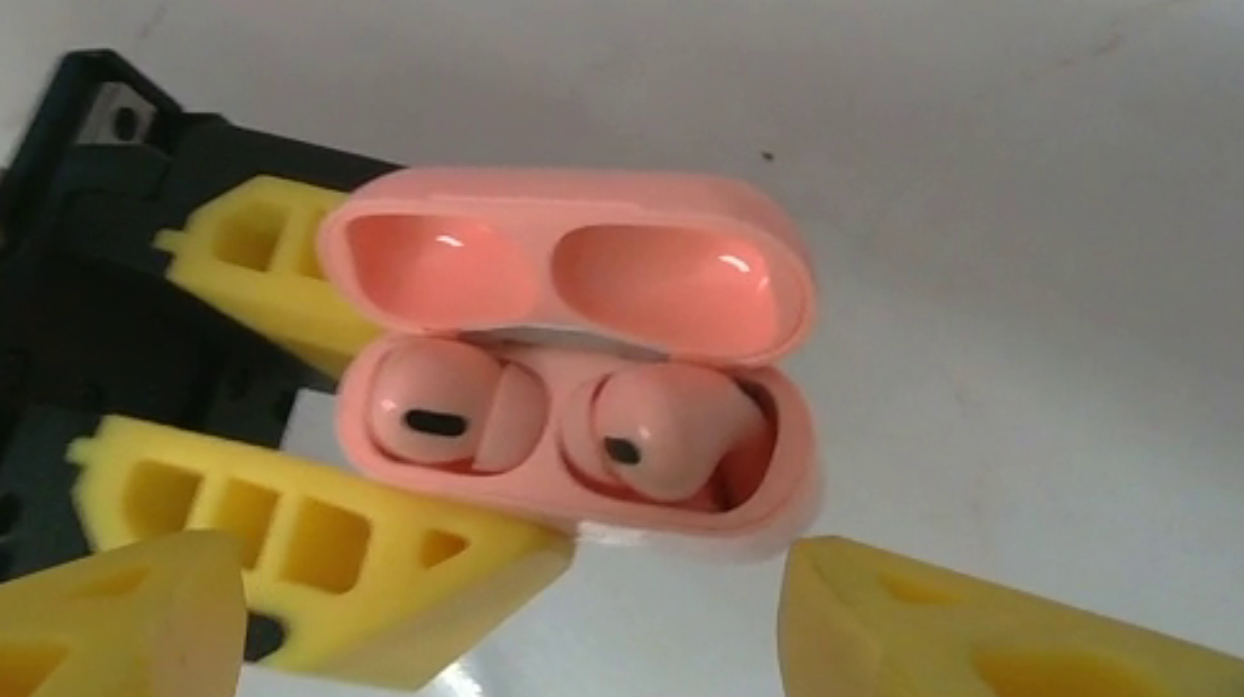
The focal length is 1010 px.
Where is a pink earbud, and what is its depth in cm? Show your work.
Pixel: (665, 424)
Edge pixels: (608, 482), (718, 372)
Apparent span = √((718 - 608)² + (482 - 372)²) = 156 px
True span ≈ 1.7 cm
Depth = focal length · true span / apparent span = 1010 · 1.7 / 156 = 11.0 cm
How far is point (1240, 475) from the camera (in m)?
0.212
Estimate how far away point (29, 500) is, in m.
0.135
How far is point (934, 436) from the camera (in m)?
0.244
